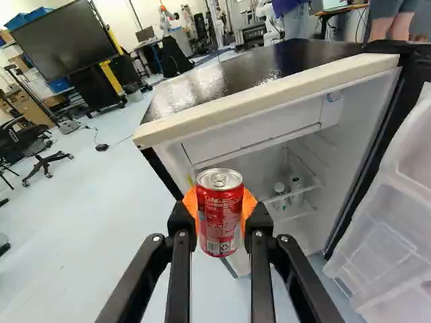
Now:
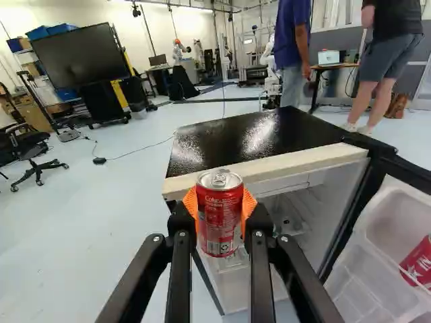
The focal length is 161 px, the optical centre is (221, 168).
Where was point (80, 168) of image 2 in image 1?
[84, 157]
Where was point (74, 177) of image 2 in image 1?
[80, 166]
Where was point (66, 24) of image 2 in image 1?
[43, 8]
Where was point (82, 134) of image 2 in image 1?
[82, 124]
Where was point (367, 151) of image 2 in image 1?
[398, 56]
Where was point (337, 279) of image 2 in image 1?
[357, 230]
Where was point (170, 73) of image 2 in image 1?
[160, 46]
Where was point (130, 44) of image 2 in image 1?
[114, 21]
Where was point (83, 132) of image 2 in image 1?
[82, 122]
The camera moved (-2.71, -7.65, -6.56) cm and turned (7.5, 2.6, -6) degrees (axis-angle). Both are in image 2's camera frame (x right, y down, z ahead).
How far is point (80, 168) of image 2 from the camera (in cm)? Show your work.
Match in image 1: (84, 157)
Lens distortion: small
Without the rotation = (84, 157) rotated by (-7.5, -2.6, 6) degrees = (73, 163)
Shift in x = 73 - 80 = -7 px, too small to triangulate
Depth ~ 223.7 cm
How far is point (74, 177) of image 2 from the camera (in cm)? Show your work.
Match in image 1: (80, 166)
Lens distortion: small
Without the rotation = (80, 166) rotated by (-7.5, -2.6, 6) degrees = (66, 172)
Shift in x = 66 - 74 = -8 px, too small to triangulate
Depth ~ 205.2 cm
